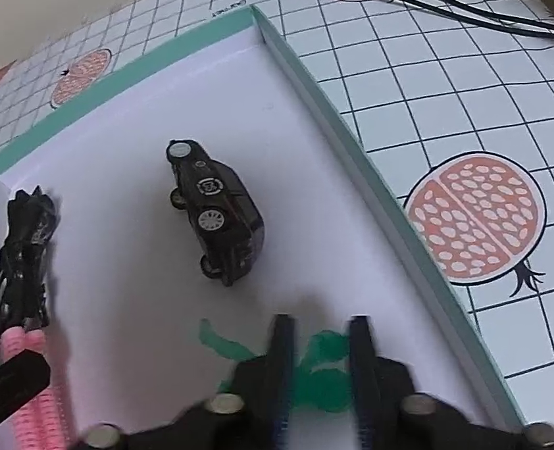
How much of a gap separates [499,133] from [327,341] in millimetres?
133

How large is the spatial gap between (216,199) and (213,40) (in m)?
0.141

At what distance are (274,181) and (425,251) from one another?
8.9 centimetres

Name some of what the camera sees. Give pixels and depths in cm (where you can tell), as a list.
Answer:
- small green plastic toy (326, 375): 14.2 cm
- black toy car (218, 211): 15.9 cm
- pink hair roller (43, 405): 15.0 cm
- black cable (474, 10)

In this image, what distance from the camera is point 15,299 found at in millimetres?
187

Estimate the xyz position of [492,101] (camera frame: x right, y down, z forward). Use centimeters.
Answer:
(11.5, -6.7, 18.8)

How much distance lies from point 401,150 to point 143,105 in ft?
0.571

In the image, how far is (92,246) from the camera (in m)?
0.213

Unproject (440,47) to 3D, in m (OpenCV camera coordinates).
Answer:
(0.098, -0.110, 0.217)

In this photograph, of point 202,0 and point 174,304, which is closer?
point 174,304

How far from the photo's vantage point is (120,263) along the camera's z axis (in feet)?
0.660

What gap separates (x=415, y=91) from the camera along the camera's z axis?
0.205 metres

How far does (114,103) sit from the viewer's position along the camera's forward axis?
0.256 m

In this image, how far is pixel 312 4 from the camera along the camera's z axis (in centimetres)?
27.2

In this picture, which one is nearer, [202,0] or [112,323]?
[112,323]

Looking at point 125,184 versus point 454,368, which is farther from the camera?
point 125,184

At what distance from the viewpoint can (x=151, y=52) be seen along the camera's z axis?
0.241m

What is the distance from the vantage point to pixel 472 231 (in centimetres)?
16.0
